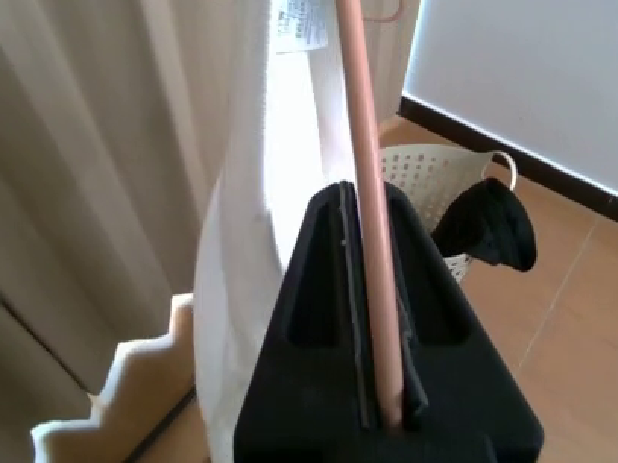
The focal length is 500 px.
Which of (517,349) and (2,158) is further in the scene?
(517,349)

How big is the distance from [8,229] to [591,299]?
1382 mm

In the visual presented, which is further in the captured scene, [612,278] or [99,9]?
[612,278]

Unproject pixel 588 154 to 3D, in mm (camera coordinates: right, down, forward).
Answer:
(817, -228, 1408)

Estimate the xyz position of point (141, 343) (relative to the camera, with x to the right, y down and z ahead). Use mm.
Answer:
(-426, 286, 1272)

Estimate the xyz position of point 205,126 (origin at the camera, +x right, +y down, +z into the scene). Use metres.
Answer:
(-0.201, -0.206, 0.960)

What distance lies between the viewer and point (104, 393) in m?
1.198

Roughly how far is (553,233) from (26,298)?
1.388 meters

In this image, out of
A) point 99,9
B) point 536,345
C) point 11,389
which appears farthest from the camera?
point 536,345

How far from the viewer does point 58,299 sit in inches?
36.11

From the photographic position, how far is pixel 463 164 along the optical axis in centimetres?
124.0

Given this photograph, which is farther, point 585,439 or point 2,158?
point 585,439

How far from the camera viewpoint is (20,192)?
28.91 inches

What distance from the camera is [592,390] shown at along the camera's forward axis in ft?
3.900

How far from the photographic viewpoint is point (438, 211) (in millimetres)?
1369

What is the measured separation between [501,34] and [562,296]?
2.445 feet

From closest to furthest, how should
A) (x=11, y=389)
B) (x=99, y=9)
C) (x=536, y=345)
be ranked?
1. (x=99, y=9)
2. (x=11, y=389)
3. (x=536, y=345)

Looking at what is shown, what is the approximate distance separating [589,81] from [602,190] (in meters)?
0.360

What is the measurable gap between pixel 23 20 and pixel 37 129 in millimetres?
153

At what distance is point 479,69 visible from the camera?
144.1cm

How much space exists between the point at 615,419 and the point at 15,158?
4.405 feet

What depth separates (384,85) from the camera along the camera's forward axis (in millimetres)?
1574

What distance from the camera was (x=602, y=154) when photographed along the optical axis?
1.382 meters
